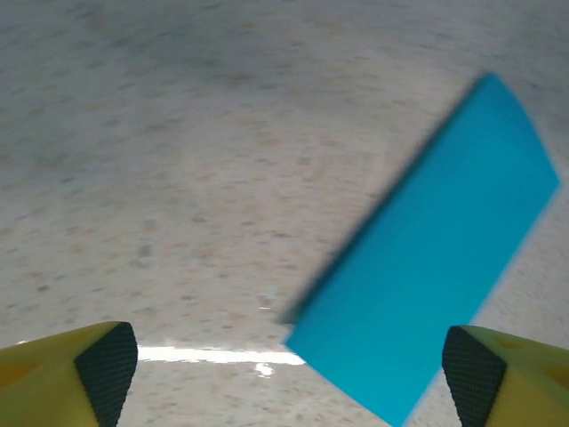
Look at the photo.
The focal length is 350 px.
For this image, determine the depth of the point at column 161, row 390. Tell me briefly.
Depth: 6.5 inches.
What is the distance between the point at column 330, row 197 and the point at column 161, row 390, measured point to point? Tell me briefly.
Straight line: 4.9 inches.
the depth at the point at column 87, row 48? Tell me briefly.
Looks like 5.1 inches.
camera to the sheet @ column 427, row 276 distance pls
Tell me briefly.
I'd estimate 8.4 inches.
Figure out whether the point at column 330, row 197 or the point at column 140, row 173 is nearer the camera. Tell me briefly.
That's the point at column 140, row 173.
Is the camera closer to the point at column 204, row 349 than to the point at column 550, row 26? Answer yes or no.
Yes
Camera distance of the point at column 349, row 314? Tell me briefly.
7.7 inches or so.
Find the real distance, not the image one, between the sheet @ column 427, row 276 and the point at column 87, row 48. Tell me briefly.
8.2 inches
